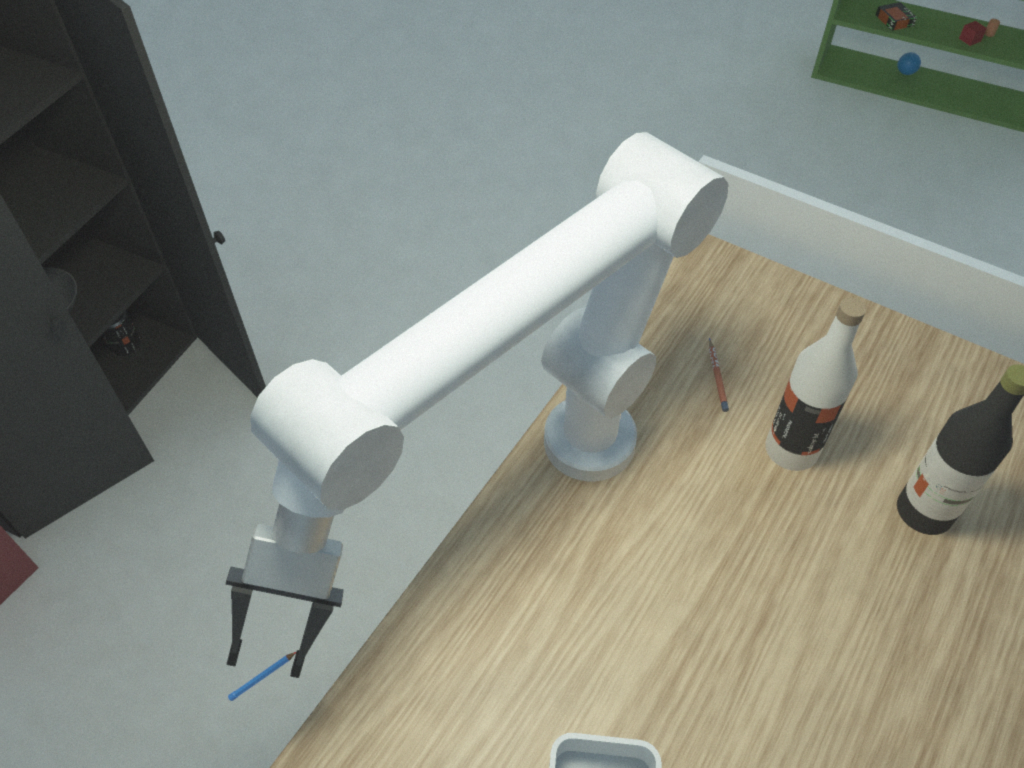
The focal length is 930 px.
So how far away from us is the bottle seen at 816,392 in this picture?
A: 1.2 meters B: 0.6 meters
A
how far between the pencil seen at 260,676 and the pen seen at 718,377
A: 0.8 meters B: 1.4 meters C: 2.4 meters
A
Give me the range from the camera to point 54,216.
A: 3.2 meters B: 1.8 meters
B
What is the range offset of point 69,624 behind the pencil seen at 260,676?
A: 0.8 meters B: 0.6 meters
A
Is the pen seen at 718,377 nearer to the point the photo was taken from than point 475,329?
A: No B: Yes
A
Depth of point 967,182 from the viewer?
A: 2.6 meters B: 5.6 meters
A
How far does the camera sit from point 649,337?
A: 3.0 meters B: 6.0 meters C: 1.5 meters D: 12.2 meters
C
